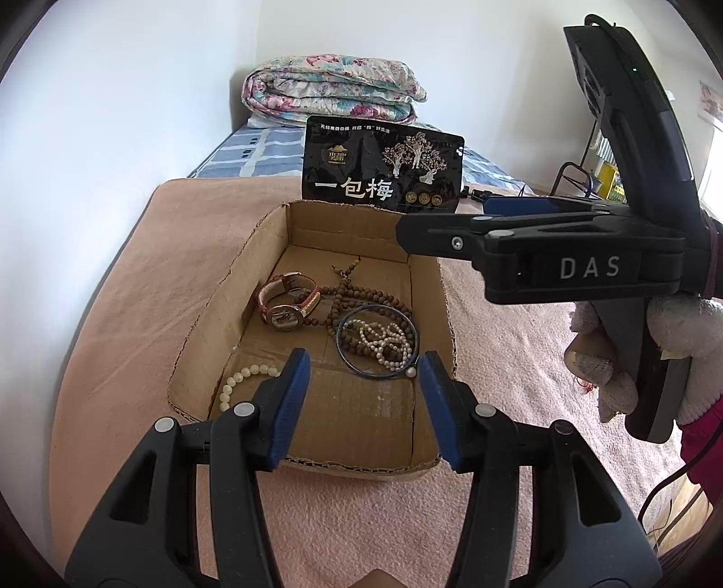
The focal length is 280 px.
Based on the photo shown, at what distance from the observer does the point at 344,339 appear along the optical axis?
23.7 cm

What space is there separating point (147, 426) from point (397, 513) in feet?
0.660

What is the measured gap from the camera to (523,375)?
23.7 cm

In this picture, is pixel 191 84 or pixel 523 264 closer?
pixel 523 264

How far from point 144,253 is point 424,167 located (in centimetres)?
41.9

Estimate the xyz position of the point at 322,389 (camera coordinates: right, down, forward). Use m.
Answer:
(-0.031, 0.080, 0.204)

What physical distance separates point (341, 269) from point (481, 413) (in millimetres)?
254

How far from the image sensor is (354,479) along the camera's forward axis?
16.1cm

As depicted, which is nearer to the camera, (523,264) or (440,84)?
(523,264)

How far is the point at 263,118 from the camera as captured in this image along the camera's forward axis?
2.917ft

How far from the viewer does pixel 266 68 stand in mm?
735

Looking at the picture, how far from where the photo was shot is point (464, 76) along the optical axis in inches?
49.82

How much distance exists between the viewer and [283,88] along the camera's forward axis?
2.702 ft

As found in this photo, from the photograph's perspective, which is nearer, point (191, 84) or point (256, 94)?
point (191, 84)

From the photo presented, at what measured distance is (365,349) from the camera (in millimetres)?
228

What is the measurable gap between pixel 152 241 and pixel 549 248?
43.4 centimetres

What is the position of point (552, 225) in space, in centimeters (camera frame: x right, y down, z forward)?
(6.1, -1.9, 7.3)

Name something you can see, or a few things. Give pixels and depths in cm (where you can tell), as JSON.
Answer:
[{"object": "watch", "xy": [289, 303]}, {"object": "pearl necklace", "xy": [384, 339]}, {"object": "cardboard box", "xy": [253, 271], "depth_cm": 25.2}, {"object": "dark bangle", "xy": [348, 362]}, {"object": "pale bead bracelet", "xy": [239, 380]}, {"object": "pink blanket", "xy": [497, 362], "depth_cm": 24.7}]
